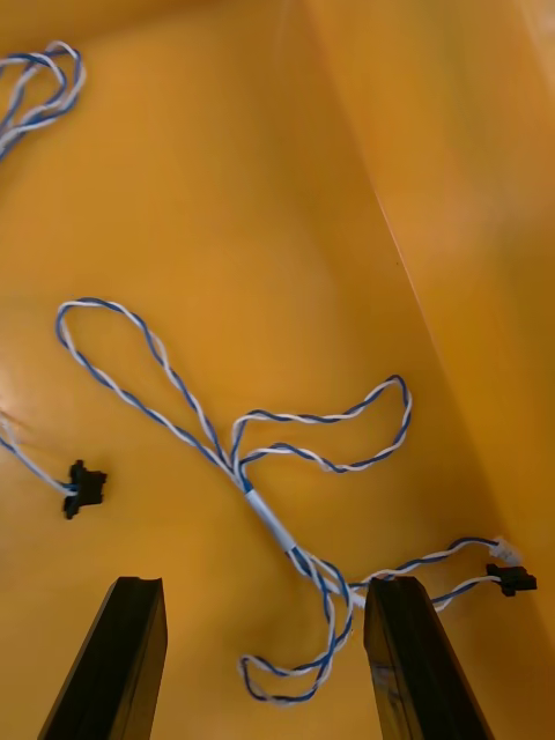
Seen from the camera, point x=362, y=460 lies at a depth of 138 millimetres.
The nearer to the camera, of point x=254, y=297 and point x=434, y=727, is point x=434, y=727.
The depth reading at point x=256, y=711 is 134 millimetres.
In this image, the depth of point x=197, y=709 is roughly 132 millimetres.
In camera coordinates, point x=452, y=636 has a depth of 141 millimetres.
